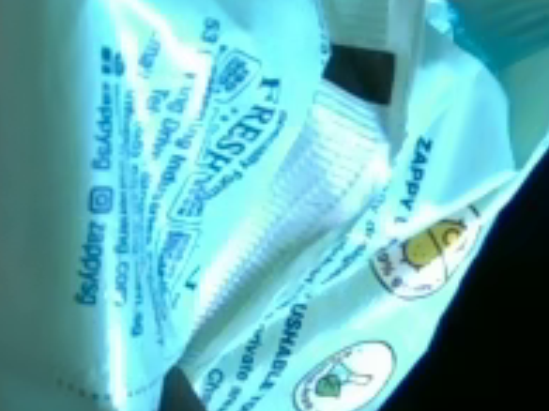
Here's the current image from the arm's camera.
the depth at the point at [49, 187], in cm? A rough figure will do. About 7 cm
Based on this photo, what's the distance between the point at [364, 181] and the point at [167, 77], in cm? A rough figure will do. About 3 cm
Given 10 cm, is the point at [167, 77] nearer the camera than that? Yep
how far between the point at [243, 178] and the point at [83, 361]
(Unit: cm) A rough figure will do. About 2 cm
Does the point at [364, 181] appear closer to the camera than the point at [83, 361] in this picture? Nope
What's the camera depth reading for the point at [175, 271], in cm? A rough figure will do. About 8 cm
